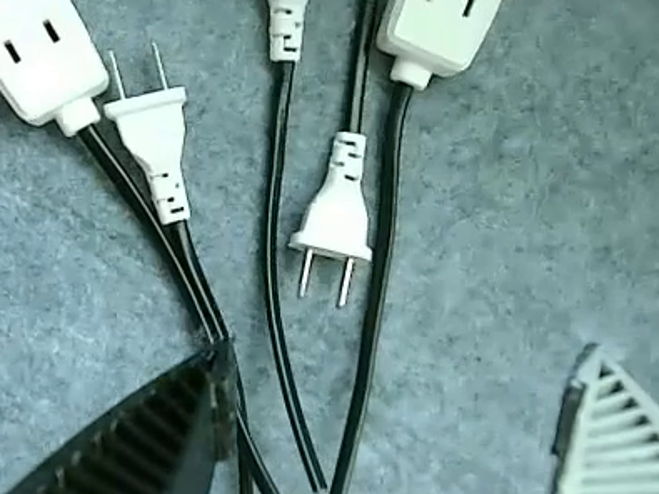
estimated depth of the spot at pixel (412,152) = 9.5 in.
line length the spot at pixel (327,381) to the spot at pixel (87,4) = 5.3 in.
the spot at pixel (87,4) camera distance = 8.8 in.
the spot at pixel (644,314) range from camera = 10.1 in.
